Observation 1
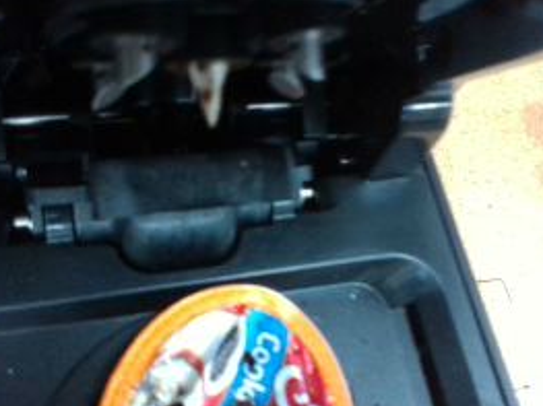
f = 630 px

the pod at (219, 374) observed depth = 10.3 cm.
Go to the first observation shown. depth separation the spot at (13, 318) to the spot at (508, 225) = 35.3 cm.
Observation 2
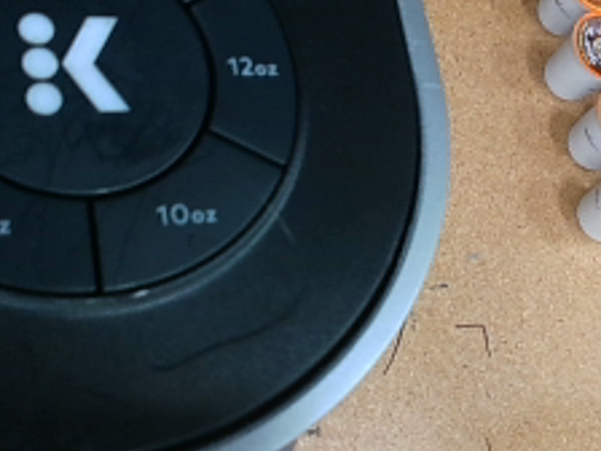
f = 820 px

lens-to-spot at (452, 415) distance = 46.2 cm.
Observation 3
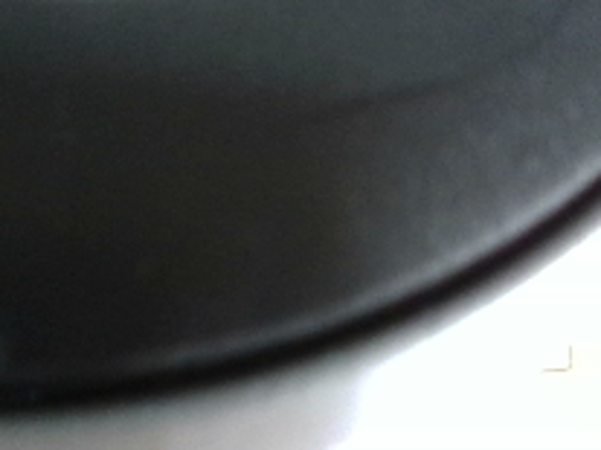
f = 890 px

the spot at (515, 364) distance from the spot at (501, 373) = 0.8 cm.
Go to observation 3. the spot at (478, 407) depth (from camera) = 39.0 cm.
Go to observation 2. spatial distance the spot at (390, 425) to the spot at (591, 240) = 18.9 cm.
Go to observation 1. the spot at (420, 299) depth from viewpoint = 13.3 cm.
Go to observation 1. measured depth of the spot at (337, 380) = 10.4 cm.
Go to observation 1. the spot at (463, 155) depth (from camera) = 48.8 cm.
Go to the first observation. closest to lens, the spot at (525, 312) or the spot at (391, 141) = The spot at (391, 141).
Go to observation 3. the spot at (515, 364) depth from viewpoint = 39.9 cm.
